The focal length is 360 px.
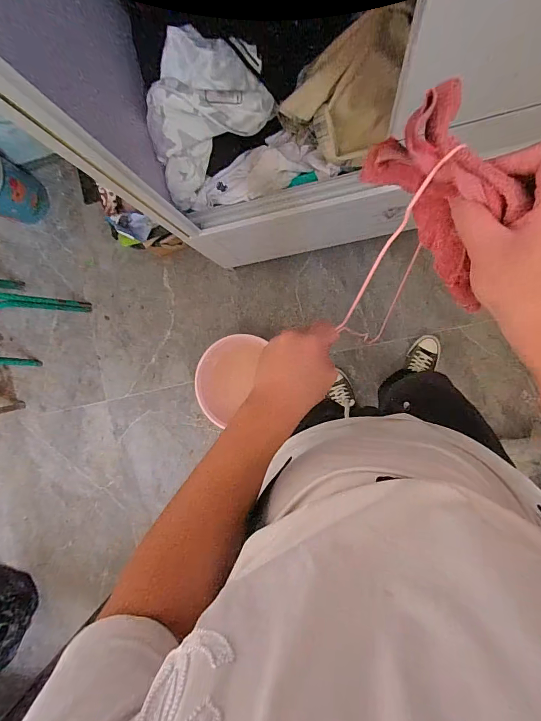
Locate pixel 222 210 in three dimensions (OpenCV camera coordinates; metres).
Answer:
(-0.128, -0.402, 0.972)

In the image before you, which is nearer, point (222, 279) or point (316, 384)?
point (316, 384)

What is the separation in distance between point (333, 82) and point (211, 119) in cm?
28.5

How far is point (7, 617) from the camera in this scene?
1.484 meters

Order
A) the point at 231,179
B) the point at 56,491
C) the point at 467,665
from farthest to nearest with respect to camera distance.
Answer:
the point at 56,491, the point at 231,179, the point at 467,665

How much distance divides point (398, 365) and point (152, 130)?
104.4cm

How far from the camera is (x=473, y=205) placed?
273 mm

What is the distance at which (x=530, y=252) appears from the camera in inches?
9.99

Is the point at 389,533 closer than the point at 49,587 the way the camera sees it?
Yes

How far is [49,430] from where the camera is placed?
5.101ft

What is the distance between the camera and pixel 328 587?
0.750 ft

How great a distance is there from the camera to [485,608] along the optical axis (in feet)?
0.645

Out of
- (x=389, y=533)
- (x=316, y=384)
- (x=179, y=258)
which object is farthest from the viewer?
(x=179, y=258)

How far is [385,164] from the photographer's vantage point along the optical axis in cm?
31.3

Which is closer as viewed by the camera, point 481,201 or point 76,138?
point 481,201

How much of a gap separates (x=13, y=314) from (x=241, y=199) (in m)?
1.192

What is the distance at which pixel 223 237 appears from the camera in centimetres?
133.8

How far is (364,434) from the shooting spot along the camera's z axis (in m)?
0.449

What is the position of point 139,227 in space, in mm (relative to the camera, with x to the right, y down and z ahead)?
(-416, -424, 1156)

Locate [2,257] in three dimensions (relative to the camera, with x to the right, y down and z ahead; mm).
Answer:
(-1150, -442, 1559)

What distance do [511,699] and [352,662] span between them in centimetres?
6.9

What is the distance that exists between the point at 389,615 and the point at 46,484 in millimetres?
1778

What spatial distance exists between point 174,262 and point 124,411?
66.5cm
